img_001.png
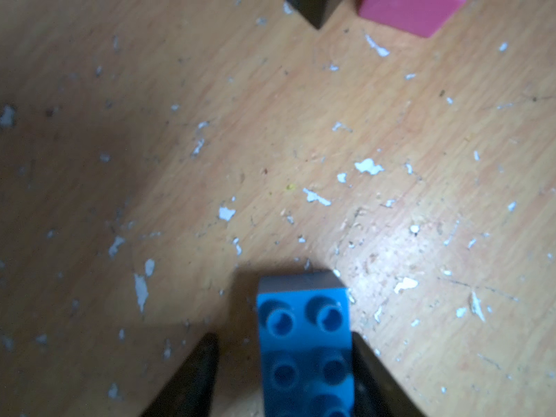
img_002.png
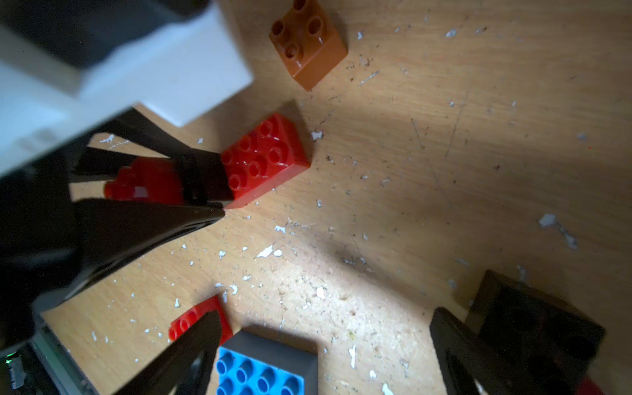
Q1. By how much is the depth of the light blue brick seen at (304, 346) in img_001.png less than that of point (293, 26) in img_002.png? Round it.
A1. 5 centimetres

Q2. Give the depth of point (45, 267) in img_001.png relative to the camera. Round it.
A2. 9 centimetres

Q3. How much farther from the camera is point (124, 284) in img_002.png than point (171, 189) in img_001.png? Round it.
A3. 13 centimetres

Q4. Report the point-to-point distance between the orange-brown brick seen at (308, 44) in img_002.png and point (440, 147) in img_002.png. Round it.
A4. 9 centimetres

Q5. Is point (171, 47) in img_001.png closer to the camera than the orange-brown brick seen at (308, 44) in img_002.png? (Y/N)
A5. Y

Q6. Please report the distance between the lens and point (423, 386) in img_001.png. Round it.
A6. 10 centimetres

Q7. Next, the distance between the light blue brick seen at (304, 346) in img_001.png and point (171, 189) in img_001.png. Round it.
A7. 7 centimetres

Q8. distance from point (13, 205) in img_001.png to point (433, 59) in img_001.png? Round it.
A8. 17 centimetres

